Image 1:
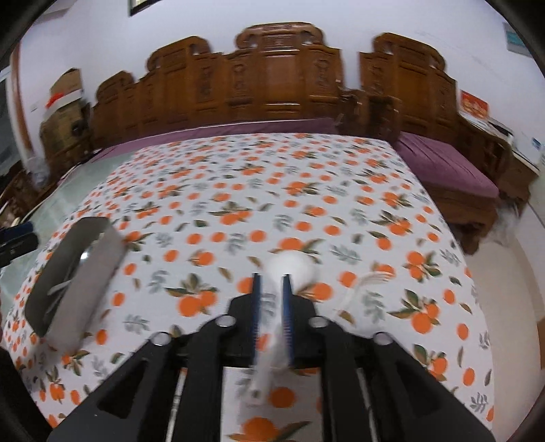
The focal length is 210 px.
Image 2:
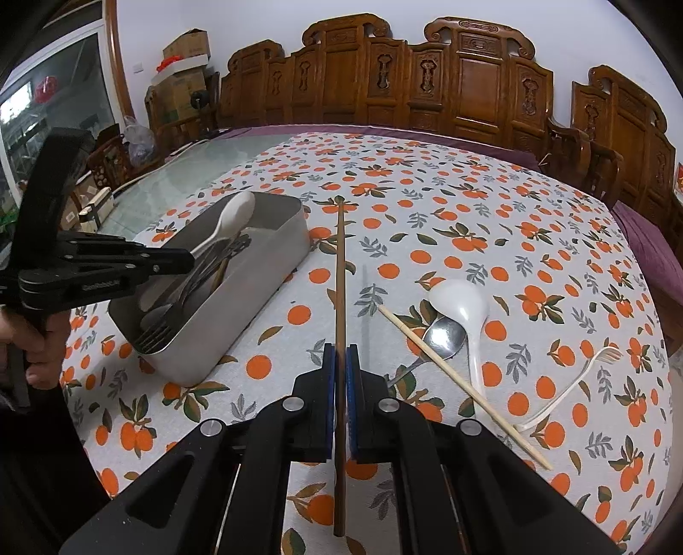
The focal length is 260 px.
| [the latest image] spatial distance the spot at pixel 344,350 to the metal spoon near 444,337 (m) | 0.094 |
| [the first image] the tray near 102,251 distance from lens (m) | 0.210 |
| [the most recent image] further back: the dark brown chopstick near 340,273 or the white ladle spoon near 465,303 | white ladle spoon |
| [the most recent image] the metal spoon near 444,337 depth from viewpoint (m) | 0.178 |
